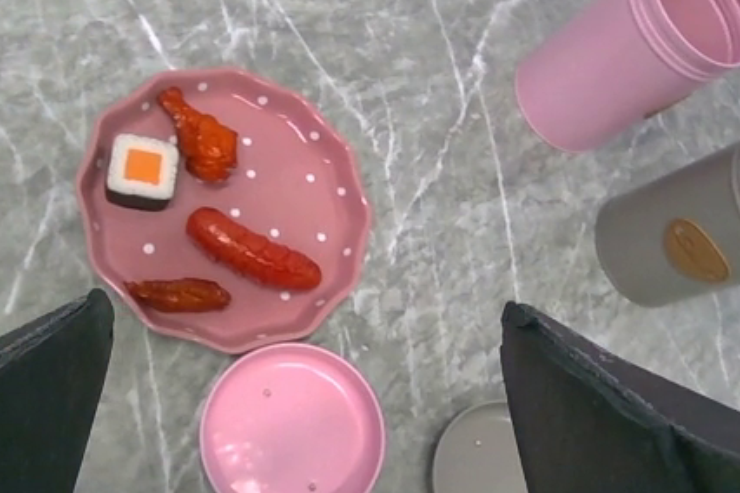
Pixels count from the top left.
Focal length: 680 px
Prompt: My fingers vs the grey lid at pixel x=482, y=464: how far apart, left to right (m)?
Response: 0.111 m right.

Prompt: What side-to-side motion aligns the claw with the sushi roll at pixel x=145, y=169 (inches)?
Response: 4.4 in left.

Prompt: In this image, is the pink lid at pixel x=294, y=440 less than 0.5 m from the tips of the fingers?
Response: Yes.

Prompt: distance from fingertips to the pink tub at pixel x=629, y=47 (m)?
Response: Roughly 0.445 m.

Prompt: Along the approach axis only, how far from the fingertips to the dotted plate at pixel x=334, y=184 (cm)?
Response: Roughly 26.0 cm.

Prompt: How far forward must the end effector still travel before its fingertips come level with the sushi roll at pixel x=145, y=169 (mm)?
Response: Roughly 215 mm.

